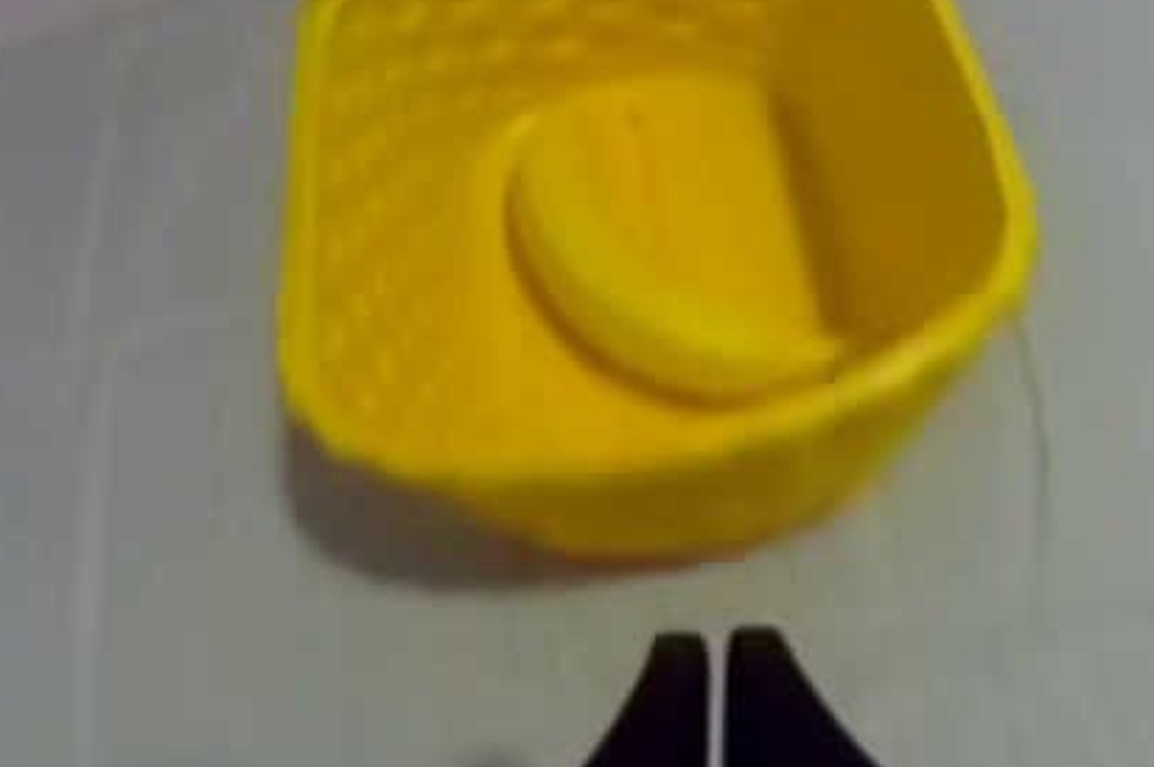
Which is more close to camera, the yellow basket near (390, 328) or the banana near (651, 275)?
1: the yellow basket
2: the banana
1
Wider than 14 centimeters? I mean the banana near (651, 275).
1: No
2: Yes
1
